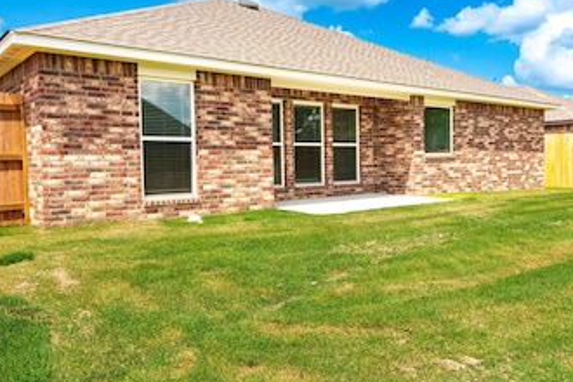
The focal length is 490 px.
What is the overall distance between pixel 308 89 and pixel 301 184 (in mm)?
2339

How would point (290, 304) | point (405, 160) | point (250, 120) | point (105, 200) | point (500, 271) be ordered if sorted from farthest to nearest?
point (405, 160) → point (250, 120) → point (105, 200) → point (500, 271) → point (290, 304)

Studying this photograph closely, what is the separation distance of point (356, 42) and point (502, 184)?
661 cm

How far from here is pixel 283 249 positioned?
21.6 ft

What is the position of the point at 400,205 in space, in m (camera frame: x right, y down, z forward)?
(2.54, 0.32, 10.65)

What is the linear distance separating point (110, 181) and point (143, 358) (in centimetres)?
546

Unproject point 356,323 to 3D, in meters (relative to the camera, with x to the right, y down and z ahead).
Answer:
(0.60, 1.11, 4.09)

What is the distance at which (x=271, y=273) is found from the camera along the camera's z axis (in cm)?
550

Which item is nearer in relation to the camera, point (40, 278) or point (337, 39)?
point (40, 278)

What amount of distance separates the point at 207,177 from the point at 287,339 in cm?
595

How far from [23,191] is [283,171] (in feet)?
18.0

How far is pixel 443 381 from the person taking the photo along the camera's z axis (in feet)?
10.2

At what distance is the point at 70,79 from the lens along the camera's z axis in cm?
794

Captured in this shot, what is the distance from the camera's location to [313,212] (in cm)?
964

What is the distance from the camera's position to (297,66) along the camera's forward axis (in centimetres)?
1030

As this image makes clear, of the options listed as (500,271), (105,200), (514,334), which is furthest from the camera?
(105,200)

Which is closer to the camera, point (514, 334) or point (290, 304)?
point (514, 334)

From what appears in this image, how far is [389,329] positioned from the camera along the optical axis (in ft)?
13.1

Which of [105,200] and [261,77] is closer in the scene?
[105,200]

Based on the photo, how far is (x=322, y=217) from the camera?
8987mm

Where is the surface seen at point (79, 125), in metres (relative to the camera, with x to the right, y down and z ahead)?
(-3.31, -1.06, 8.04)

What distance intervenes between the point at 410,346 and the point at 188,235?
4462 millimetres

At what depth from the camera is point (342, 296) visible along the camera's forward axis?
4.77 m
